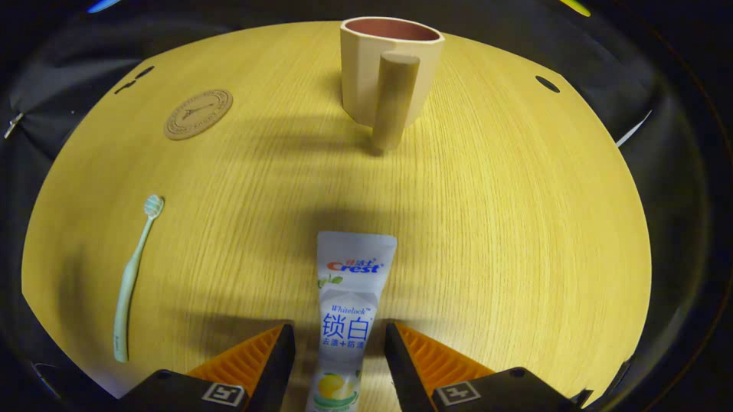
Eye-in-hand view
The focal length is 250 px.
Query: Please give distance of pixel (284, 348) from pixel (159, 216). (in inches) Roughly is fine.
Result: 7 in
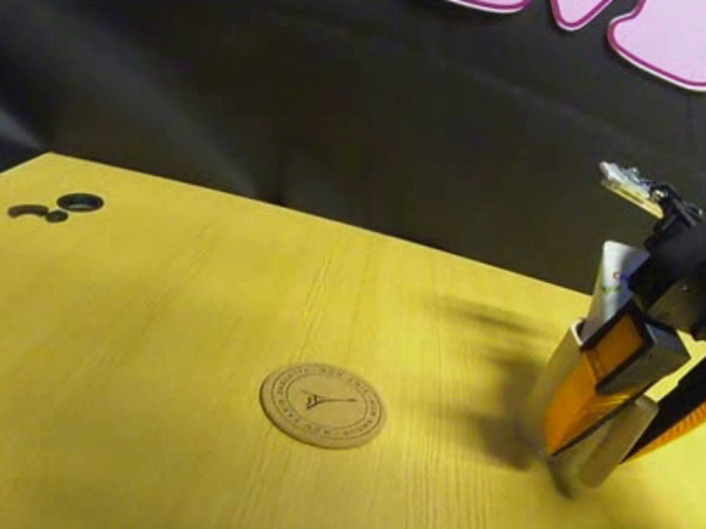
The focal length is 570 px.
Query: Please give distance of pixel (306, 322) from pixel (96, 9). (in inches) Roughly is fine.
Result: 18 in
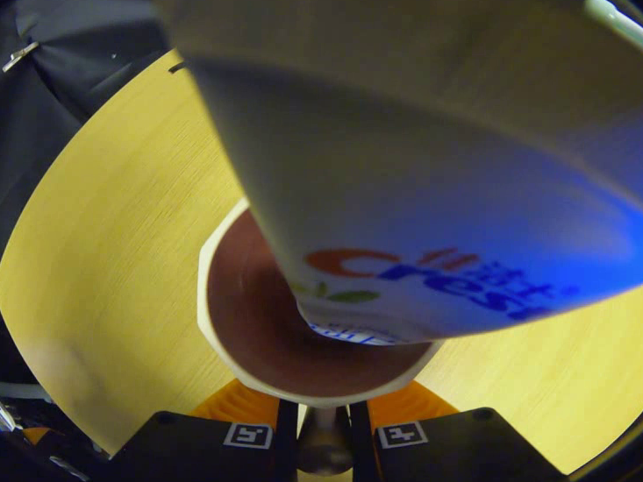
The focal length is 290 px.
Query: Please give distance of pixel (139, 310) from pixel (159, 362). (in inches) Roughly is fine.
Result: 2 in
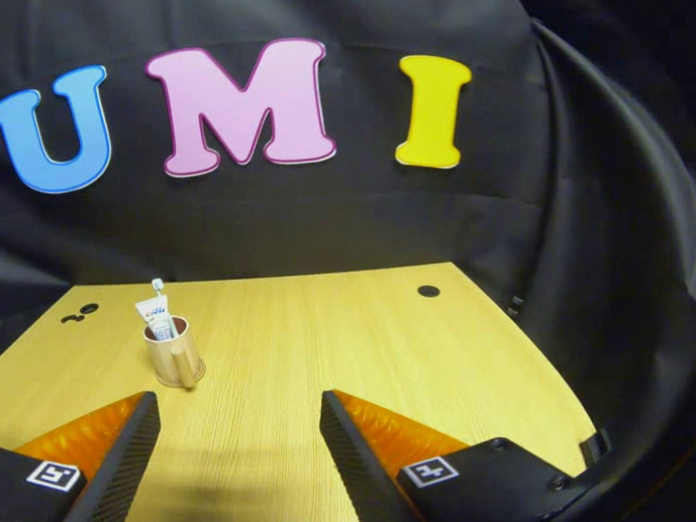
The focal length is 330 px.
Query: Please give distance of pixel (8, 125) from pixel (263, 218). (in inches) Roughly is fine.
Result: 26 in
